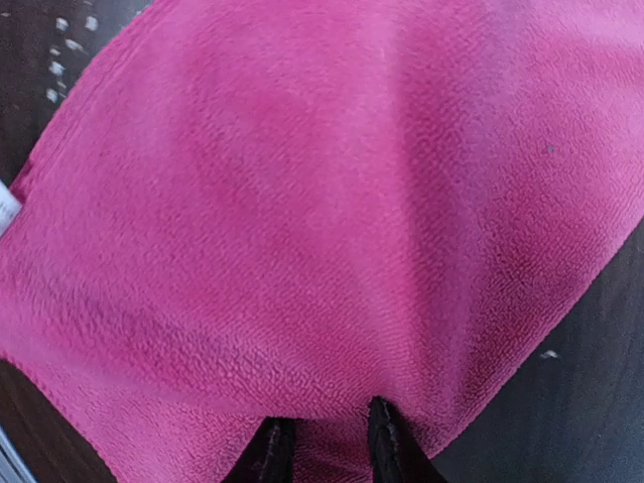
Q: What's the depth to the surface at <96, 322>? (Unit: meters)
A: Roughly 0.083 m
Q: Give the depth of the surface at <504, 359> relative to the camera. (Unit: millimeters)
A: Roughly 90 mm
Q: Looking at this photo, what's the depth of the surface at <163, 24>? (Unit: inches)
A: Roughly 2.7 in
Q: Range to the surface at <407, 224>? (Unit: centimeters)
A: Roughly 8.0 cm
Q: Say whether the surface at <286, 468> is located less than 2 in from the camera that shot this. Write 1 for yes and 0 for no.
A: 0
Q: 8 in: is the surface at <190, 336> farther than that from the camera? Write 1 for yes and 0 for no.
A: 0
